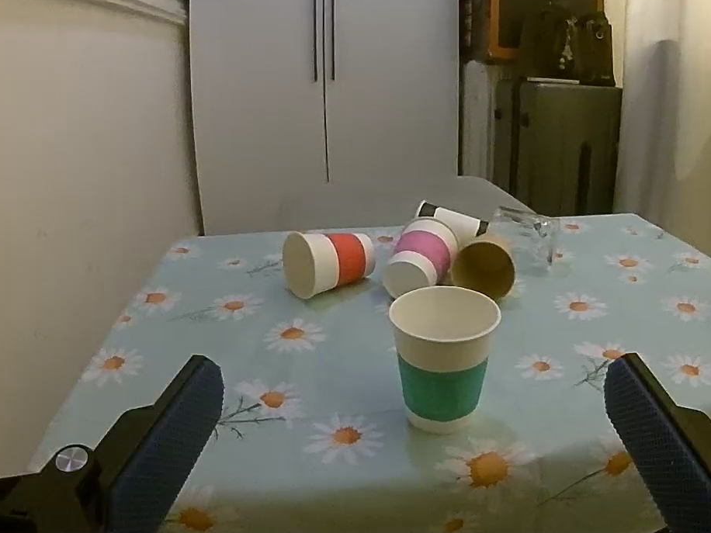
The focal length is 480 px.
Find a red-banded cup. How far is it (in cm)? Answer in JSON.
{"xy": [329, 263], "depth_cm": 51.1}
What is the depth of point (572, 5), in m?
1.43
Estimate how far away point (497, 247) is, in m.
0.51
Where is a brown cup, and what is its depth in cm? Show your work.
Position in the image: (483, 263)
Edges: (457, 256), (515, 277)
Span in pixels = sqrt((515 - 457)**2 + (277 - 256)**2) = 62 px
Physical span ~ 6.7 cm
Depth = focal length * physical span / span in pixels = 480 * 6.7 / 62 = 51.9 cm
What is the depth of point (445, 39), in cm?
168.9
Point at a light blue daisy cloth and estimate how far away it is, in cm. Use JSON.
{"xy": [259, 389], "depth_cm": 36.8}
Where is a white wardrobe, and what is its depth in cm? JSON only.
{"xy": [329, 18], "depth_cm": 158.8}
